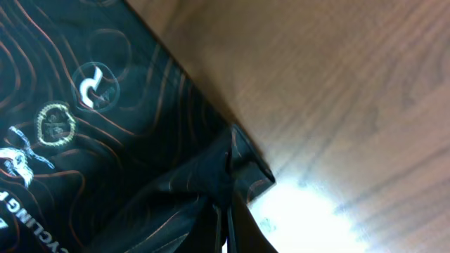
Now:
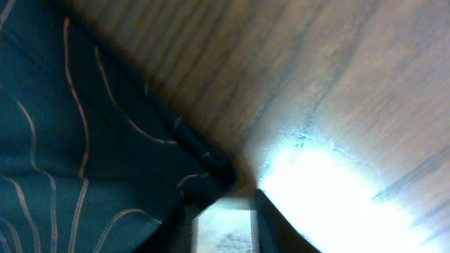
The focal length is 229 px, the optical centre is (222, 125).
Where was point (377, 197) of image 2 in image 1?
[340, 208]
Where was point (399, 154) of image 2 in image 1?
[351, 188]
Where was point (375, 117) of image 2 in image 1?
[339, 169]
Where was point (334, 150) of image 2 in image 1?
[320, 182]
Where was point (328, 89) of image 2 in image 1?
[319, 155]
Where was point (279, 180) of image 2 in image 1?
[294, 193]
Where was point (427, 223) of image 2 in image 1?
[365, 225]
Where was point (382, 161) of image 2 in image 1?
[343, 190]
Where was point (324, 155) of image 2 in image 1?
[315, 184]
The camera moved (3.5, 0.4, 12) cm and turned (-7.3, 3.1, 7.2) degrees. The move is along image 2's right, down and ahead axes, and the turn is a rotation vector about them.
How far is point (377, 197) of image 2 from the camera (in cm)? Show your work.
In image 1: (340, 208)
Lens distortion: small
With the camera's turn undone = (340, 208) rotated by (7.3, -3.1, -7.2) degrees = (328, 161)
Parallax in x = 328 - 377 = -49 px
Pixels from centre = 328 - 222 = 106 px
Depth = (focal length * move right - pixels from centre * move ahead) / parallax = (229 * 3.5 - 106 * 12) / (-49) = (801.5 - 1272) / (-49) = -470.5 / (-49) = 9.6 cm
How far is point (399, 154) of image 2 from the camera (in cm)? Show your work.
In image 1: (351, 188)
Lens distortion: small
With the camera's turn undone = (351, 188) rotated by (7.3, -3.1, -7.2) degrees = (337, 141)
Parallax in x = 337 - 399 = -62 px
Pixels from centre = 337 - 222 = 115 px
Depth = (focal length * move right - pixels from centre * move ahead) / parallax = (229 * 3.5 - 115 * 12) / (-62) = (801.5 - 1380) / (-62) = -578.5 / (-62) = 9.3 cm
